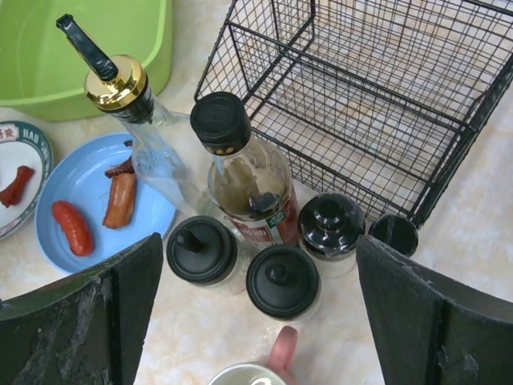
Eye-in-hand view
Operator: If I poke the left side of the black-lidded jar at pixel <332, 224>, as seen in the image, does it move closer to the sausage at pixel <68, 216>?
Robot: no
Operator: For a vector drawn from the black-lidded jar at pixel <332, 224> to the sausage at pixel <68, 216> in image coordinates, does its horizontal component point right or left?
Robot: left
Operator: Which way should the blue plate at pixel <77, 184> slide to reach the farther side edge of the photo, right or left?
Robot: right
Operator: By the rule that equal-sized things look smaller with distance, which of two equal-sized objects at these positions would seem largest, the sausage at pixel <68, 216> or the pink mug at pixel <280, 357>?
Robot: the pink mug
